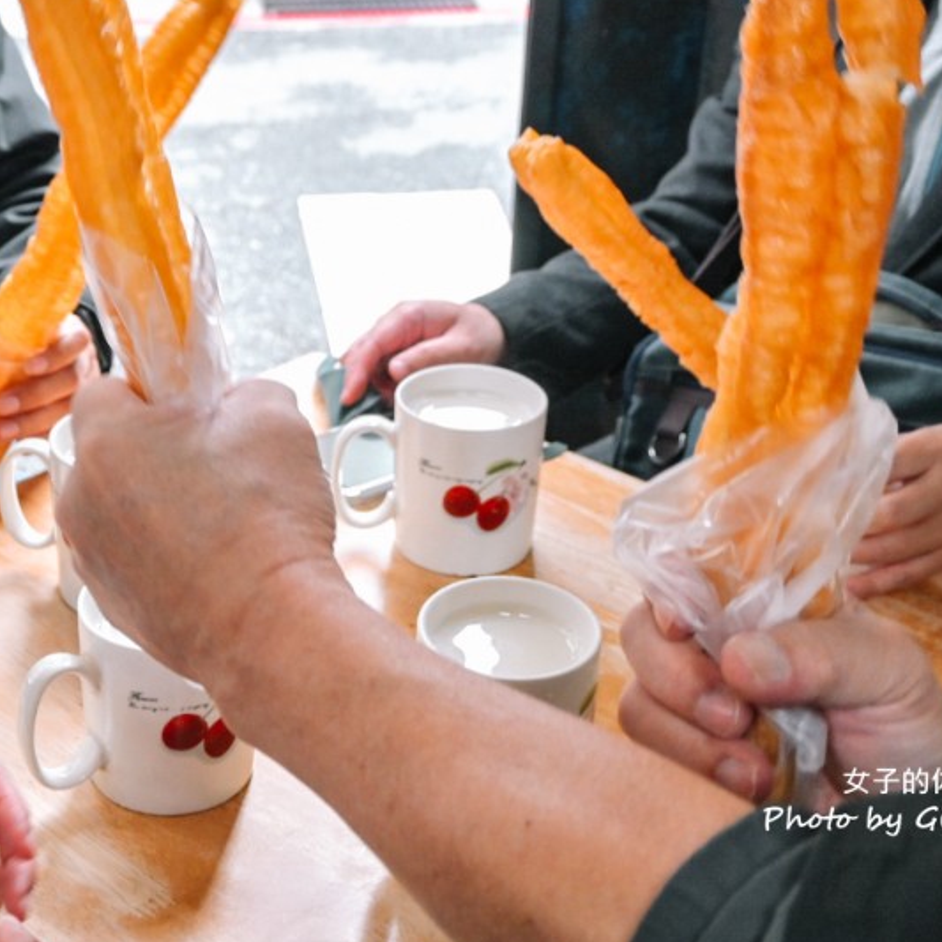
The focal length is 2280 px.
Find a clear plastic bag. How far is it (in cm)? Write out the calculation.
Pixel: (762, 534)
Edge pixels: (698, 644), (859, 386)
Apparent size = sqrt((859 - 698)**2 + (644 - 386)**2) = 304 px
Actual size ~ 12.7 cm
Depth = focal length * actual size / apparent size = 2280 * 12.7 / 304 = 95.2 cm
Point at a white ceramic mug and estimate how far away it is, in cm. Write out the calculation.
Pixel: (135, 727)
Edge pixels: (43, 660), (234, 794)
Apparent size = sqrt((234 - 43)**2 + (794 - 660)**2) = 233 px
Actual size ~ 11.0 cm
Depth = focal length * actual size / apparent size = 2280 * 11.0 / 233 = 107.6 cm
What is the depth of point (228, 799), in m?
1.10
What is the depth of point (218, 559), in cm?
90.8
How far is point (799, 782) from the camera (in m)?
0.96
